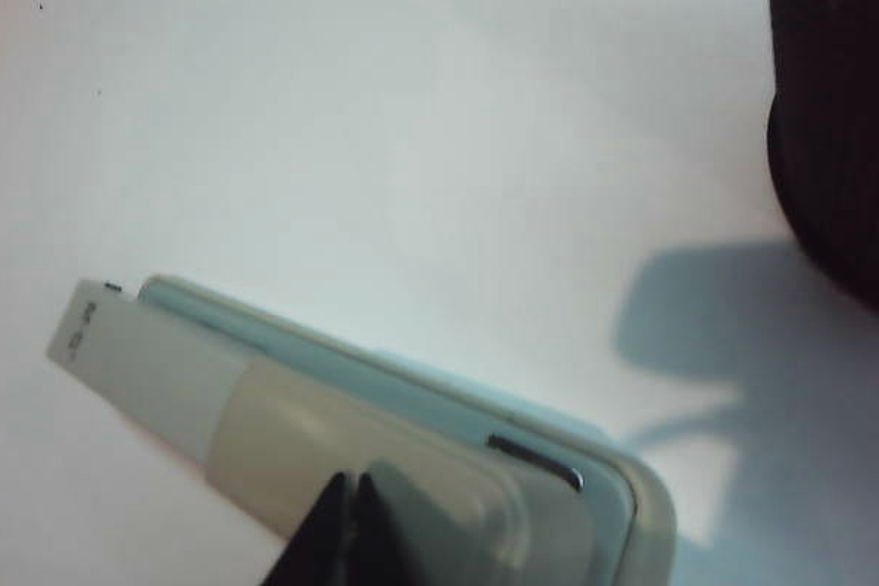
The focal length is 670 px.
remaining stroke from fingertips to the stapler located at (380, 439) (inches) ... 0.4
